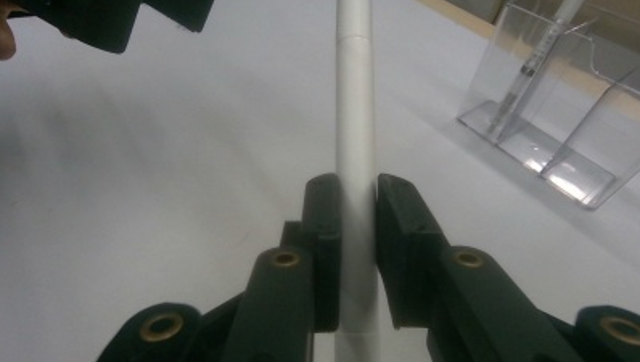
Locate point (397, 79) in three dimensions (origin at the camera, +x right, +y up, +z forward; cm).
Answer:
(7.7, 10.0, 34.3)

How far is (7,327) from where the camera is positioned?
169mm

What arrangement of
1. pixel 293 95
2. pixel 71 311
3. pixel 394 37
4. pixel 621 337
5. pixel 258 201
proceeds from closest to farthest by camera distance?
1. pixel 621 337
2. pixel 71 311
3. pixel 258 201
4. pixel 293 95
5. pixel 394 37

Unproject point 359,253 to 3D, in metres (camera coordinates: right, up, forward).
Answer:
(0.010, -0.018, 0.088)

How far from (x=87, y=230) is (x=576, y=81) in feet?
1.031

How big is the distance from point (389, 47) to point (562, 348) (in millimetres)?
383

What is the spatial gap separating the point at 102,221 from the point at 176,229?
4.5 cm

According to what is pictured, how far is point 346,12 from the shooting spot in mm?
102

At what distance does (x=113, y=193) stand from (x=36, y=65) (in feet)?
0.587

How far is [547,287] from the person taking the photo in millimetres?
206

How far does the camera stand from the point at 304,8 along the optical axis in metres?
0.431

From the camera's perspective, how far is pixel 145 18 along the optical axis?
37.8 centimetres

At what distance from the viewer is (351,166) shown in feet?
0.296

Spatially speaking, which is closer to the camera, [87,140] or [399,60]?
[87,140]

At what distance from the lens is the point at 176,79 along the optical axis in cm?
31.1

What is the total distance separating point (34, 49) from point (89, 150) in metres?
0.159

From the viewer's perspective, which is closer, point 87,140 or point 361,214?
point 361,214

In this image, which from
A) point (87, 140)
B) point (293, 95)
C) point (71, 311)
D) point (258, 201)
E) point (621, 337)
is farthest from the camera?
point (293, 95)

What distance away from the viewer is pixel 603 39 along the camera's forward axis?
0.798ft

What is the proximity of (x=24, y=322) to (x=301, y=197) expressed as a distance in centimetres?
15.8

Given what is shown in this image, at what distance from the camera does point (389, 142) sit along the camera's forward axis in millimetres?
280

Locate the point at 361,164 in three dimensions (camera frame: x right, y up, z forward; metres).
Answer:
(0.011, 0.004, 0.090)

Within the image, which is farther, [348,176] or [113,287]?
[113,287]
